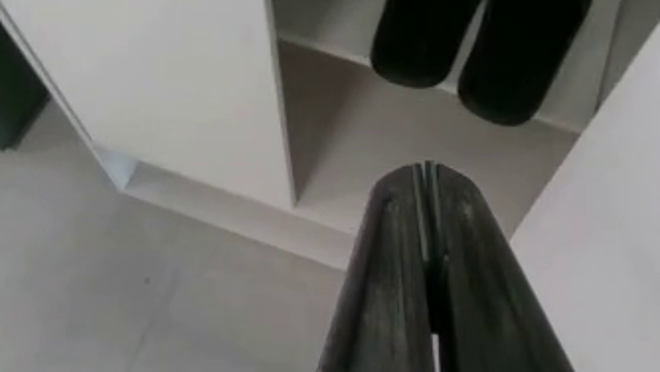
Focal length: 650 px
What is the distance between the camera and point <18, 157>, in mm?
1031 millimetres
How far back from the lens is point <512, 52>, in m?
0.590 metres
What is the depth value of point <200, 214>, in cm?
98.4 centimetres
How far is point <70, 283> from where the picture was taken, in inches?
37.8 inches
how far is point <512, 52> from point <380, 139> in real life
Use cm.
30.7 centimetres
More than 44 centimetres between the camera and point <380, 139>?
yes
